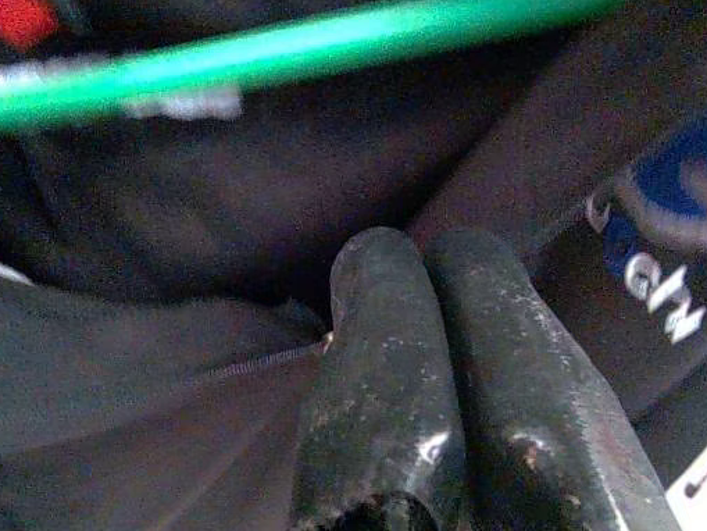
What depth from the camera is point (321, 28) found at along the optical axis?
0.100 meters

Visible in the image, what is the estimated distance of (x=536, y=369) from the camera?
0.058 meters

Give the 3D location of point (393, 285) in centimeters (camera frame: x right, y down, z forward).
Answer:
(0.5, 0.3, 7.0)

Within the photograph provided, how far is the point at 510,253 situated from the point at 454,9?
0.046 meters

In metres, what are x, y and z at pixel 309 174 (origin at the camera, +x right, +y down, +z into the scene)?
(-0.010, -0.022, 0.133)

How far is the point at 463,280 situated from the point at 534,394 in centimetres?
1.9

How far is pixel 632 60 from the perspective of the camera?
91 mm

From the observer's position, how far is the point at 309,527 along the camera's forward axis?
0.053 meters

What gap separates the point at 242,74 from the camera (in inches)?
3.97

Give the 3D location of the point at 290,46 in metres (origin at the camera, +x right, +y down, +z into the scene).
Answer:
(-0.011, -0.039, 0.100)

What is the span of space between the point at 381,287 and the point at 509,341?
17 mm

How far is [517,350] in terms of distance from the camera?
6.0cm

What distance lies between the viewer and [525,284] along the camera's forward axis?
0.072 m

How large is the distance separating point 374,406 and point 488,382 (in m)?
0.013

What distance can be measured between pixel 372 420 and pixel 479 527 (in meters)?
0.016

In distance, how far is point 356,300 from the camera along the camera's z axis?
0.069 metres

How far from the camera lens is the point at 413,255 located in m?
0.082
